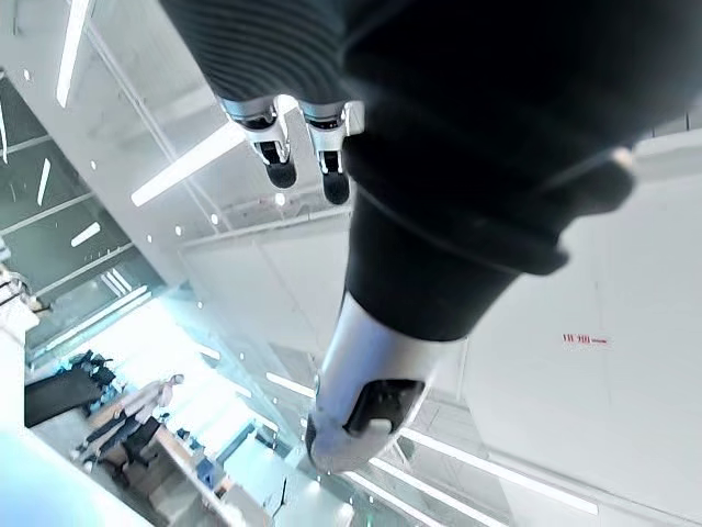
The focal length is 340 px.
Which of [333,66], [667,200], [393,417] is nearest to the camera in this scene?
[333,66]

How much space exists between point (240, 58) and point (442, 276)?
7.1cm

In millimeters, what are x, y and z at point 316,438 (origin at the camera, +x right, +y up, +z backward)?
(-14, -54, -118)

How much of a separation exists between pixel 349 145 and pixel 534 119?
0.03m

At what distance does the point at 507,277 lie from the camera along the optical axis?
0.256 feet

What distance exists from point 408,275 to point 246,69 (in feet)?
0.22

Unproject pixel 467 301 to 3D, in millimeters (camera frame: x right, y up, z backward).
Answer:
(26, -5, -80)

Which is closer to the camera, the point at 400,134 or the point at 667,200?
the point at 400,134

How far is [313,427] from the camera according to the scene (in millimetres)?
119

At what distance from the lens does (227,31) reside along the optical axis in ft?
0.25

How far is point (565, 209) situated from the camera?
6.5cm

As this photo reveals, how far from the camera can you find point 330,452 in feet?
0.38

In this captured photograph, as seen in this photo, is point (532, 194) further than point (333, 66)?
No

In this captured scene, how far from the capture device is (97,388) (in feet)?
3.99

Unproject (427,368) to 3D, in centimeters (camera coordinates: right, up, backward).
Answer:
(1.9, -2.4, -9.5)

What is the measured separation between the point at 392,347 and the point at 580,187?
52mm

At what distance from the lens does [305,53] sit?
7.8 centimetres

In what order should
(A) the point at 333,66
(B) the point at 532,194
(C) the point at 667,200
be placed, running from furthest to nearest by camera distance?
(C) the point at 667,200 > (A) the point at 333,66 > (B) the point at 532,194

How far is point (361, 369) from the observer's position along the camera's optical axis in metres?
0.09

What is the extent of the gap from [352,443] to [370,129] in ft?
0.29

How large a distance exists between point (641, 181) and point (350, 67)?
1947 millimetres

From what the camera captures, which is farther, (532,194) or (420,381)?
(420,381)

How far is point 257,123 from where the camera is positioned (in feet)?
0.43
